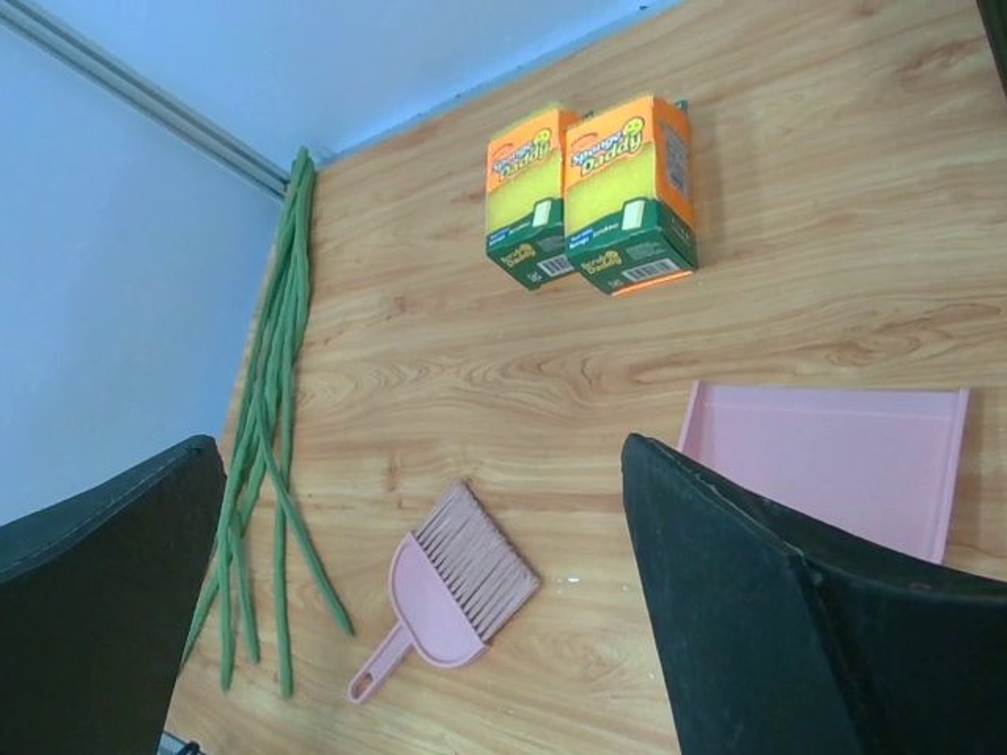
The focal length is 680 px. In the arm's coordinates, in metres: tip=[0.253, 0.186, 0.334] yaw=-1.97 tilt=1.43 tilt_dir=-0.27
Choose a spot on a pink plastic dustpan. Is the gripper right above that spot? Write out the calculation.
Pink plastic dustpan: pixel (844, 452)
Going straight down, the gripper lands at: (816, 626)
Offset right in the picture ≈ 0.038 m
Offset up in the picture ≈ 0.090 m
Picture right, in the arm's axes = (cos(yaw), sin(yaw)) = (cos(-1.97), sin(-1.97)) = (-0.389, -0.921)
Picture up, in the arm's axes = (-sin(yaw), cos(yaw)) = (0.921, -0.389)
Move = offset right * picture right + offset up * picture up = 0.038 * (-0.389, -0.921) + 0.090 * (0.921, -0.389) = (0.068, -0.070) m
New position = tip + move = (0.253, 0.186) + (0.068, -0.070) = (0.321, 0.116) m
Length of the move = sqrt(0.068^2 + (-0.070)^2) = 0.098 m
Lined up (within 0.02 m)? 0.098 >= 0.02, so no
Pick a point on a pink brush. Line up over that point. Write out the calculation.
Pink brush: pixel (464, 582)
Going straight down, the gripper lands at: (816, 626)
Offset right in the picture ≈ -0.235 m
Offset up in the picture ≈ 0.055 m
Picture right, in the arm's axes = (cos(yaw), sin(yaw)) = (cos(-1.97), sin(-1.97)) = (-0.389, -0.921)
Picture up, in the arm's axes = (-sin(yaw), cos(yaw)) = (0.921, -0.389)
Move = offset right * picture right + offset up * picture up = -0.235 * (-0.389, -0.921) + 0.055 * (0.921, -0.389) = (0.142, 0.195) m
New position = tip + move = (0.253, 0.186) + (0.142, 0.195) = (0.395, 0.381) m
Length of the move = sqrt(0.142^2 + 0.195^2) = 0.241 m
Already lined up (within 0.02 m)? 0.241 >= 0.02, so no
